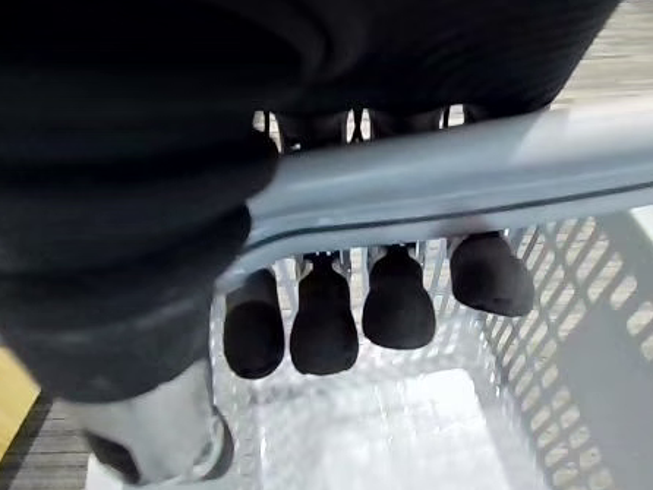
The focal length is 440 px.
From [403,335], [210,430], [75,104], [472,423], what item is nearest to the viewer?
[75,104]

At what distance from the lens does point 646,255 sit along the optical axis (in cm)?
19.4

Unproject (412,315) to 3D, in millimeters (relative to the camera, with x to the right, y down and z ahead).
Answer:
(22, 18, 113)

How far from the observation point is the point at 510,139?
0.077m

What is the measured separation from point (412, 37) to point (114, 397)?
0.068 meters

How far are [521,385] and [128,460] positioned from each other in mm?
302

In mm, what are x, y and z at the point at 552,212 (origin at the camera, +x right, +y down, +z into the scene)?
(44, -6, 87)

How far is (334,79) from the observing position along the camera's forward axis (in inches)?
2.91

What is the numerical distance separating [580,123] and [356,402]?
0.304 m

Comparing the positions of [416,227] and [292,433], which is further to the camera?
[292,433]

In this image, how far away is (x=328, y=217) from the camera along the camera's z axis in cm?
8.1

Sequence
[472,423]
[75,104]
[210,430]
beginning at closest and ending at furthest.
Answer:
1. [75,104]
2. [210,430]
3. [472,423]

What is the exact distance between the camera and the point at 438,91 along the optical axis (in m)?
0.079

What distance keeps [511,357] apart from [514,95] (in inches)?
11.16

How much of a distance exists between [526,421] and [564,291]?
115 millimetres

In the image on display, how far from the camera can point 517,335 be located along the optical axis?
316mm

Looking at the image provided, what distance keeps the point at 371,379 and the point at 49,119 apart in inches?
13.40

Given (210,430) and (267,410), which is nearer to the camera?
(210,430)

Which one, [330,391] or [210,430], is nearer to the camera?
[210,430]

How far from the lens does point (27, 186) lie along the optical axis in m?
0.047

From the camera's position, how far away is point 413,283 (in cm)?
11.8

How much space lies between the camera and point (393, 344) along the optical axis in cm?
11.6

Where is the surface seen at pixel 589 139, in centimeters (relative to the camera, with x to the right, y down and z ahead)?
(4.4, -1.7, 7.7)
